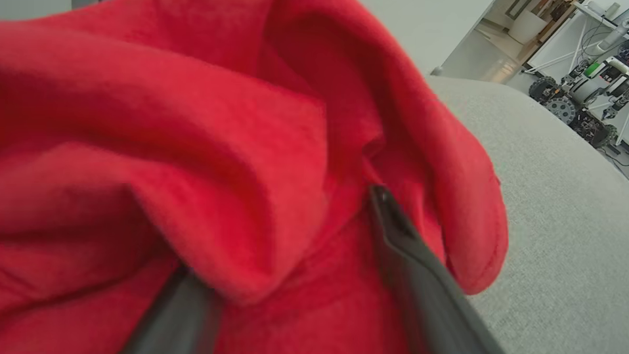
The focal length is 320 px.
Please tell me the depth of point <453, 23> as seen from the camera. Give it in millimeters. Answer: 911 mm
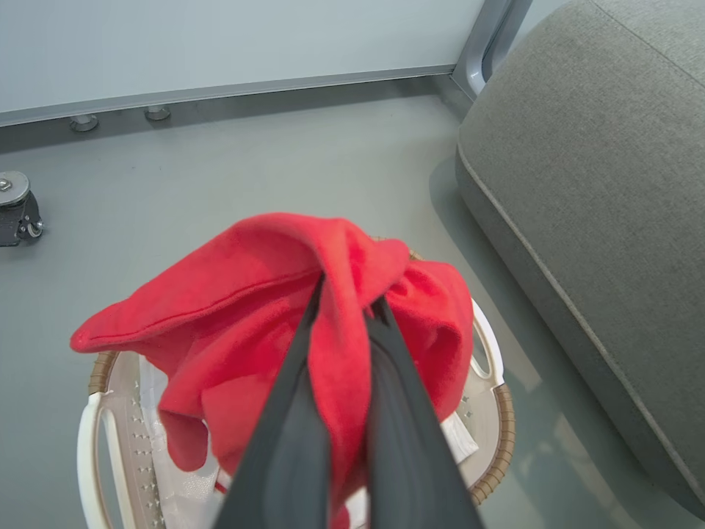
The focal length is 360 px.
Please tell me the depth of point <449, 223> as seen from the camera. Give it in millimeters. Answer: 577 mm
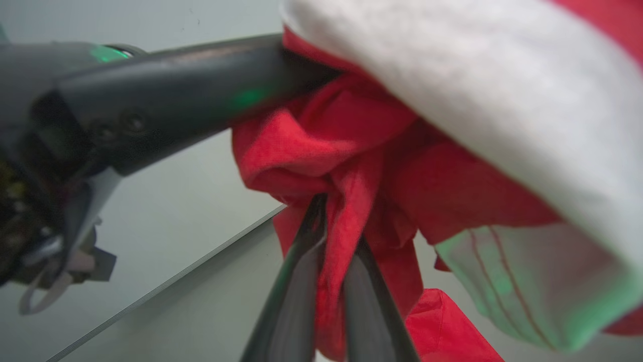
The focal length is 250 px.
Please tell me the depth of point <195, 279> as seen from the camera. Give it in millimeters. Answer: 610 mm
